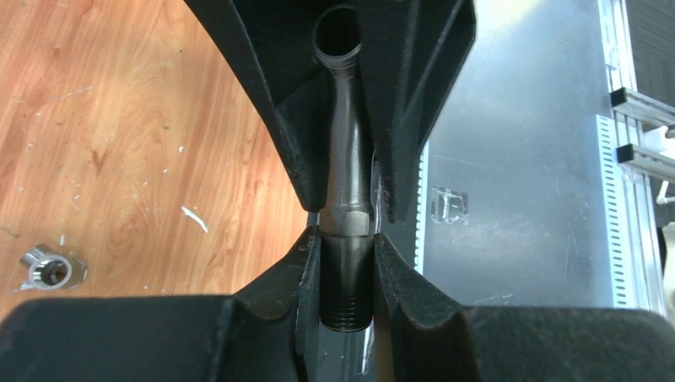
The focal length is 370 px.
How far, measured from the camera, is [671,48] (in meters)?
2.497

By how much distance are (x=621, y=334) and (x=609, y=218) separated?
2.214 ft

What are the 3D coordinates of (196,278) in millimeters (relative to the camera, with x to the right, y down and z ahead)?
(-132, 82, 344)

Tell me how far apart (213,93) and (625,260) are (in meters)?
0.649

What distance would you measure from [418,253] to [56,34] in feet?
1.423

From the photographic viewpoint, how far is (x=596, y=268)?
1.738ft

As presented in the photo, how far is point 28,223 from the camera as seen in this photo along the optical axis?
1.019 feet

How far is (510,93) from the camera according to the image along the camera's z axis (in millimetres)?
550

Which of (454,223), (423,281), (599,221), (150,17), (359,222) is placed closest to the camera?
(423,281)

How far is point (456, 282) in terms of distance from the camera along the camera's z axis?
0.441 meters

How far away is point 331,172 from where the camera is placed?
12.5cm

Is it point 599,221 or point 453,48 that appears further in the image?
point 599,221

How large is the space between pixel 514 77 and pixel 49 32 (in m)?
0.590

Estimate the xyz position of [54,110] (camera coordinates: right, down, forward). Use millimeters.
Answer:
(-257, -73, 335)

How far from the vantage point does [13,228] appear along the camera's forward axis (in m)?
0.307

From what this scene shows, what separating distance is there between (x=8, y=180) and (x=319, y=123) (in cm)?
32.3

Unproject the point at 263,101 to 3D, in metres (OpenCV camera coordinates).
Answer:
(-0.024, -0.029, 0.117)

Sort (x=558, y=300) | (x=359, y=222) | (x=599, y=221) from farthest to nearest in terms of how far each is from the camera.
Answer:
(x=599, y=221), (x=558, y=300), (x=359, y=222)

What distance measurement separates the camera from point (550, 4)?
641 mm

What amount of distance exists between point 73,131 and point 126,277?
141 millimetres

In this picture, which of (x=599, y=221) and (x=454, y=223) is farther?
(x=599, y=221)

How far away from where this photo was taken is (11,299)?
0.296 meters

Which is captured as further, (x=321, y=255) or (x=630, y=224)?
(x=630, y=224)
